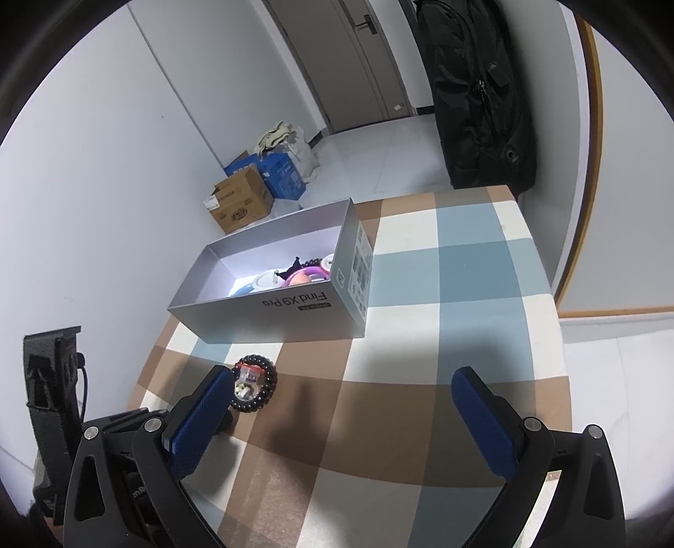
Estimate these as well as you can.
1. Please give distance of point column 336, row 93 from point column 269, row 503. In feet, please. Leave out the unit.
8.7
2. How do point column 417, row 161 and point column 269, row 503 compare, which is closer to the camera?
point column 269, row 503
3. Any idea how far point column 299, row 159 is from point column 352, row 259? In feet, please. Leave out the unit.
4.8
4. Please tell me the depth of point column 393, row 103 as seen from the camera. In feet, please. Leave out the unit.
6.1
5. Could you tell me how far apart point column 417, row 161 and point column 393, row 103 really are? In feet, please. Leave out the unit.
3.8
6. Guess how far point column 352, row 259 is from the lens. In feet, please. Leave out the unit.
0.6
7. Okay, point column 265, row 245 versus point column 336, row 93: which one's closer to the camera?
point column 265, row 245
8. What's the camera depth reading for point column 299, row 159? In feet, please. Leave out the unit.
4.6
